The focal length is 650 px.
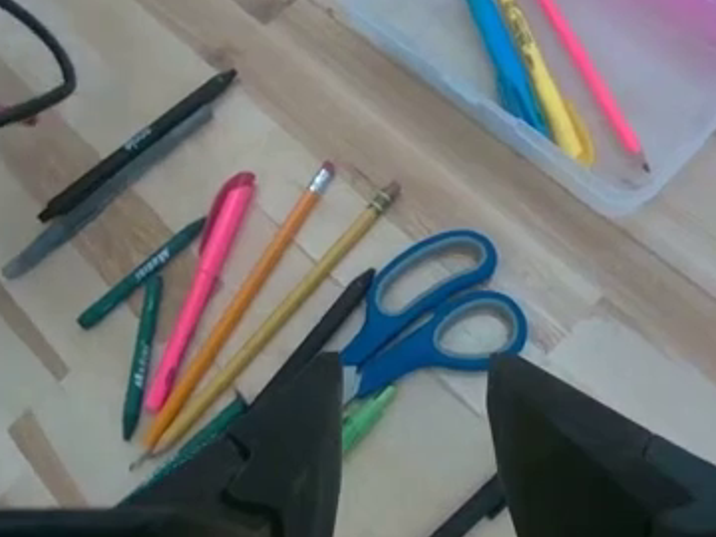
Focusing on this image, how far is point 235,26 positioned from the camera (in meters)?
0.412

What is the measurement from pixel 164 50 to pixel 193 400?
0.227 meters

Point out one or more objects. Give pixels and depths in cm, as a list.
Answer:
- blue scissors (426, 319): 32.6 cm

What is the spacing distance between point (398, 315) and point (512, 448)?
0.755 feet

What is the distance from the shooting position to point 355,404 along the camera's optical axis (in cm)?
31.7

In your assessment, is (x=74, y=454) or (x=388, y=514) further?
(x=74, y=454)

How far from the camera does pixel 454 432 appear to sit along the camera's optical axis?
12.19 inches

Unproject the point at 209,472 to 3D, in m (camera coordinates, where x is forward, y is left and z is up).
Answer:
(0.065, 0.015, -0.021)

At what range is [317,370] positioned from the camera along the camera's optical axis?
97 millimetres

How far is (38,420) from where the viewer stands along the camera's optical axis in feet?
1.096

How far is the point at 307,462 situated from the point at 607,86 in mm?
348

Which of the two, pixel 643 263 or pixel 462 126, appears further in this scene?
pixel 462 126

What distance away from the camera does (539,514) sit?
0.274 ft

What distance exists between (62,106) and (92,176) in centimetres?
6.5

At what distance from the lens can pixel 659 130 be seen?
0.348 metres

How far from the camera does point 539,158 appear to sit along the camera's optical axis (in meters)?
0.341

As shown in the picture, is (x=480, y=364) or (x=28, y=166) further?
(x=28, y=166)

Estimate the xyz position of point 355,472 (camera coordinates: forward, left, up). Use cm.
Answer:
(30.8, 0.1, -9.7)
